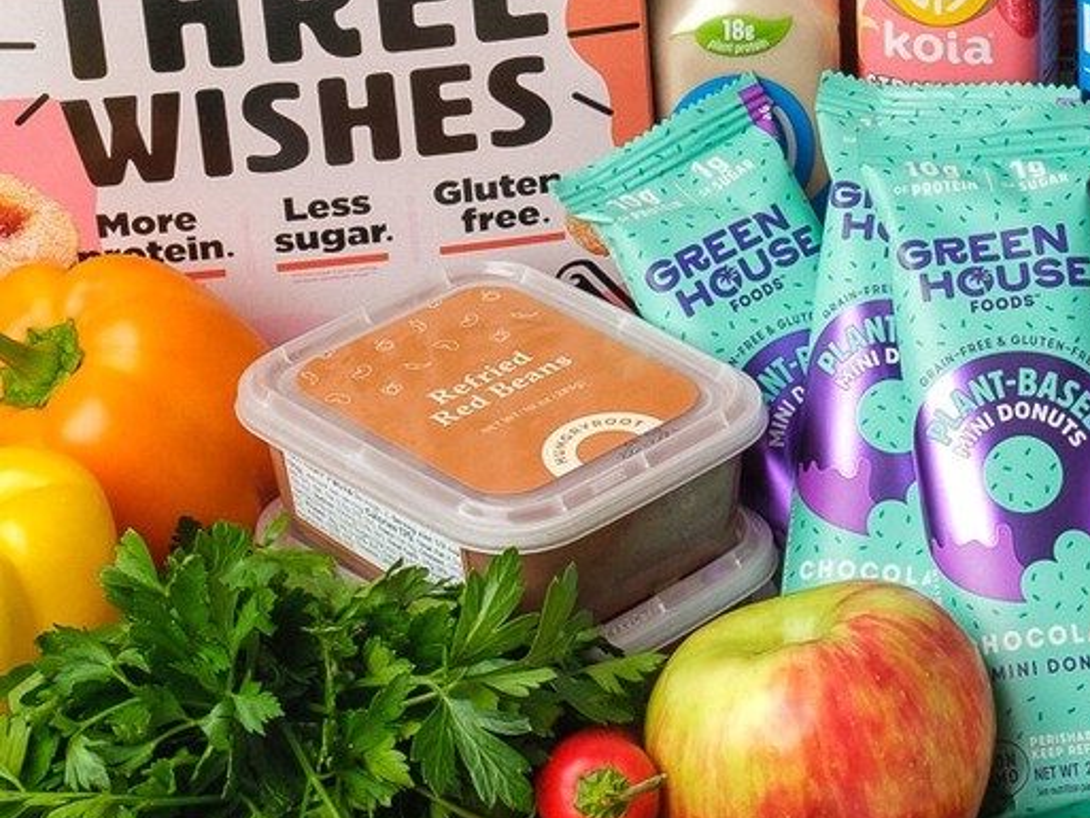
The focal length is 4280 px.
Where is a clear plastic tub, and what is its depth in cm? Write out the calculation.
Location: (506, 434)
Opposite edges: (239, 398), (740, 466)
Span in the image = √((740 − 239)² + (466 − 398)²) = 506 px
True span ≈ 12.8 cm
Depth = focal length × true span / span in the image = 4280 × 12.8 / 506 = 108.3 cm
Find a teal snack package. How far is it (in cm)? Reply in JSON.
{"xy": [1033, 459], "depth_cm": 107.6}
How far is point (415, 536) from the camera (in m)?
1.06
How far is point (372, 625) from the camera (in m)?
1.03
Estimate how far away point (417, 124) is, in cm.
118.2
